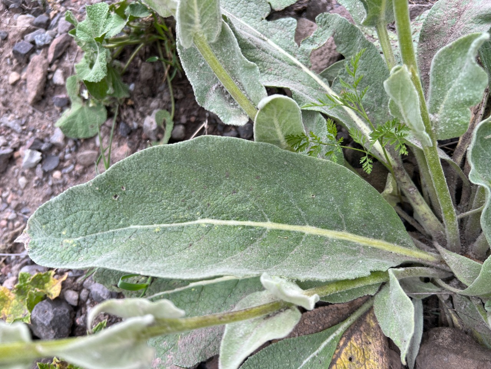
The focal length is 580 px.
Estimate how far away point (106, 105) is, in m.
0.589
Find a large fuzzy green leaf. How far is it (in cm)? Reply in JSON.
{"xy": [221, 216], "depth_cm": 40.5}
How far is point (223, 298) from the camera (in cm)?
43.8
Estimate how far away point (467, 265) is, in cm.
39.5
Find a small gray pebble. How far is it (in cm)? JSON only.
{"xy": [52, 319], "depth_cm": 49.9}
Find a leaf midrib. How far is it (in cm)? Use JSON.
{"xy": [282, 226], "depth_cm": 40.8}
